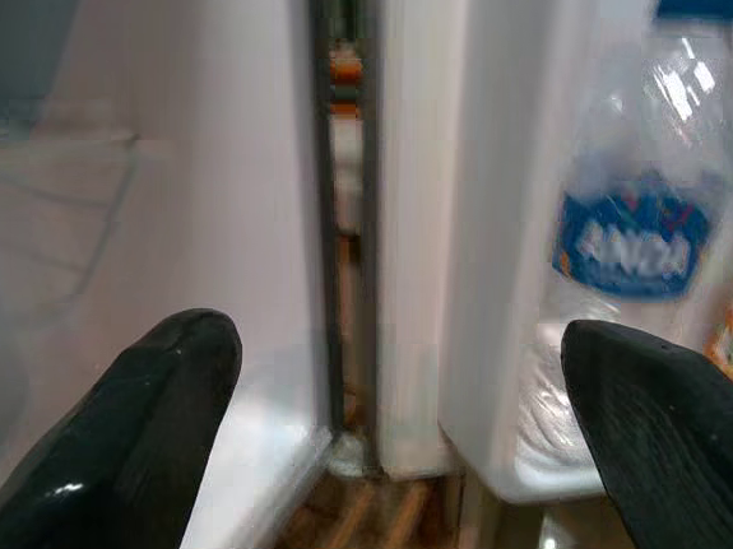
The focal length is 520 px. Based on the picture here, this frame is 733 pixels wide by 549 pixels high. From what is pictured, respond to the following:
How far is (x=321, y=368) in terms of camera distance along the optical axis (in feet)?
1.08

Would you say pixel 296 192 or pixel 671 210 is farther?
pixel 296 192

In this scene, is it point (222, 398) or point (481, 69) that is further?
point (481, 69)

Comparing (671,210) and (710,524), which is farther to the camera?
(671,210)

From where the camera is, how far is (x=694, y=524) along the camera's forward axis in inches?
2.48

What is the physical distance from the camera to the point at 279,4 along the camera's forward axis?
23.4 centimetres

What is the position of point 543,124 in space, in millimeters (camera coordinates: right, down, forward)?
(67, -57, 198)

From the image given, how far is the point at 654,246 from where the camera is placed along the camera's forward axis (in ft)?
0.66

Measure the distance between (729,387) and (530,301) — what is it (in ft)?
0.52

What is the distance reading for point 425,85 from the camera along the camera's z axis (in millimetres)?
227

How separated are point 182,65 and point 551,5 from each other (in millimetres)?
180

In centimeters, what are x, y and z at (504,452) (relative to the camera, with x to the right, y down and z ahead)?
(7.0, 9.0, 26.2)

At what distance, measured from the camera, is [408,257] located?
267 millimetres

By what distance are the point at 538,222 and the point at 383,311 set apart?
10.7 cm

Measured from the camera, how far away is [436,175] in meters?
0.24

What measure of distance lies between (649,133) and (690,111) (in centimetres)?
1.5

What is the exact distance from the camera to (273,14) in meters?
0.24
